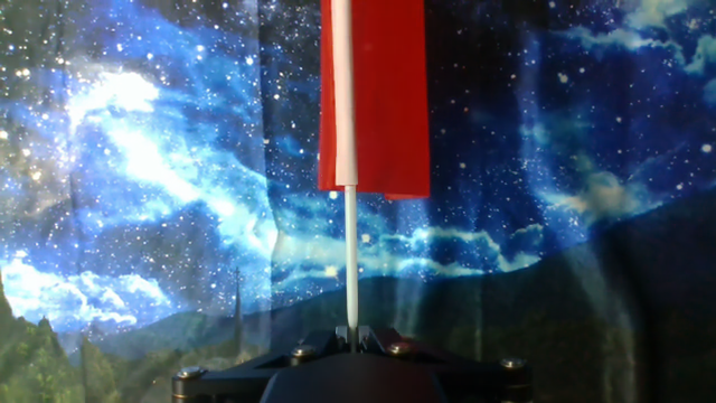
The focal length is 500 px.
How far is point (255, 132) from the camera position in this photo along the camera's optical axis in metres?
0.493

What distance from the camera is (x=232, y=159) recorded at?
0.497 meters

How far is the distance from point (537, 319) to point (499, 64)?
0.786ft

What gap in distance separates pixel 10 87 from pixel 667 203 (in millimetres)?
646

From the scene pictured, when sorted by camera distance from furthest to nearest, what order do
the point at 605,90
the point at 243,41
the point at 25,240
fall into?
the point at 25,240 → the point at 243,41 → the point at 605,90

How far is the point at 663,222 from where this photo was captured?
46.0 cm

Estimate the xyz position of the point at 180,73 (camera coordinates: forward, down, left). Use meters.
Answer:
(0.497, -0.121, 0.177)

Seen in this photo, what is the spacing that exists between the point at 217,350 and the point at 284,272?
106mm

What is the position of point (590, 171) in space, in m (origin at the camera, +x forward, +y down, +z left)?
(0.463, -0.023, -0.209)

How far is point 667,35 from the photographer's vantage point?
1.473 ft

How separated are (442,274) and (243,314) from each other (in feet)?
0.657

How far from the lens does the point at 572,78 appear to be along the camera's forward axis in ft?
1.510

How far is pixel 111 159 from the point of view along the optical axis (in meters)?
0.509

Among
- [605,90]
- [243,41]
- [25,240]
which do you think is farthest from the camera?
[25,240]

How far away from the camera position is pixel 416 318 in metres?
0.485

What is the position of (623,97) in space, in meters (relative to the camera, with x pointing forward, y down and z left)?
(0.458, -0.089, -0.236)

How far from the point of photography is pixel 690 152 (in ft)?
1.490

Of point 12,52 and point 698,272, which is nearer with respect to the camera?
point 698,272

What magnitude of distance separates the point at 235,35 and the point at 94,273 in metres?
0.279

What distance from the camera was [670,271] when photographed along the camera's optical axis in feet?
1.513

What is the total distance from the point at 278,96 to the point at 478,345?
1.001 ft

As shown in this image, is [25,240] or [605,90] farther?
[25,240]

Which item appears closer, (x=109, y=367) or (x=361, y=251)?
(x=361, y=251)
